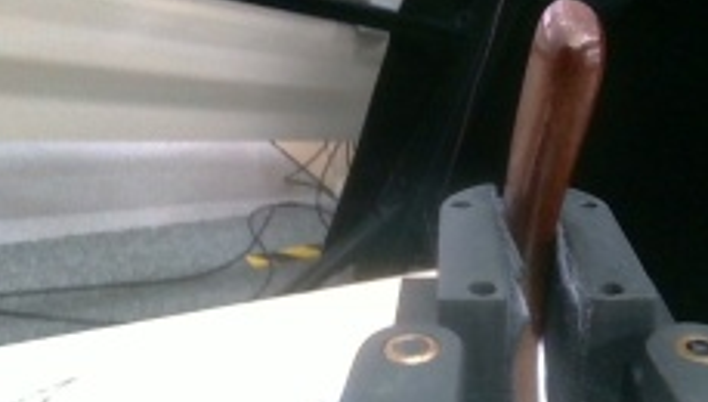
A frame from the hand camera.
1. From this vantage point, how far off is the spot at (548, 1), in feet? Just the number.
4.7
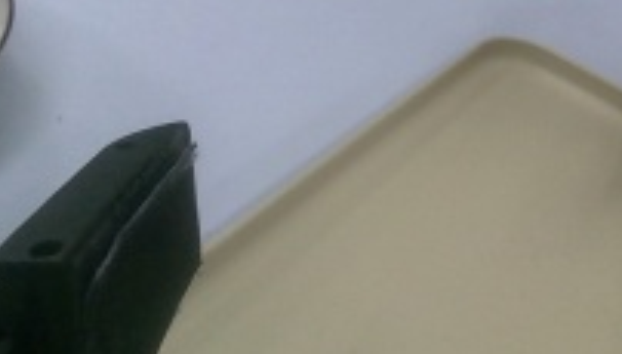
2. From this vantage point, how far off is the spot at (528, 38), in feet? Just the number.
1.3
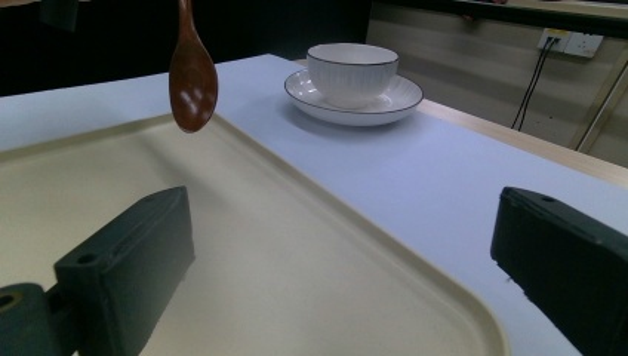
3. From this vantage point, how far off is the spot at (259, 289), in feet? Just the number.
0.6
